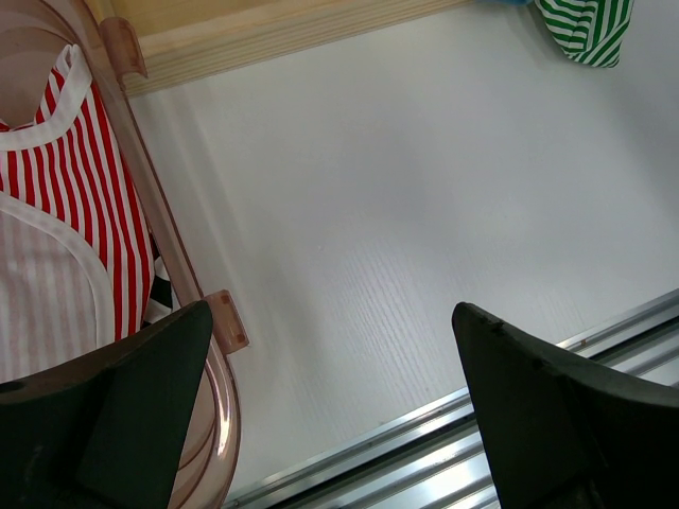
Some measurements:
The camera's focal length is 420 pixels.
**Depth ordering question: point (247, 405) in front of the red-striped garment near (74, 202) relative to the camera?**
no

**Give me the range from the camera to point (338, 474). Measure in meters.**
roughly 0.351 m

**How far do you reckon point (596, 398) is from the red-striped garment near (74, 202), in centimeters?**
roughly 32.1 cm

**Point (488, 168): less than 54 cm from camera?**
yes

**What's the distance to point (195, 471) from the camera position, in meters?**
roughly 0.269 m

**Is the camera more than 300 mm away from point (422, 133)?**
yes

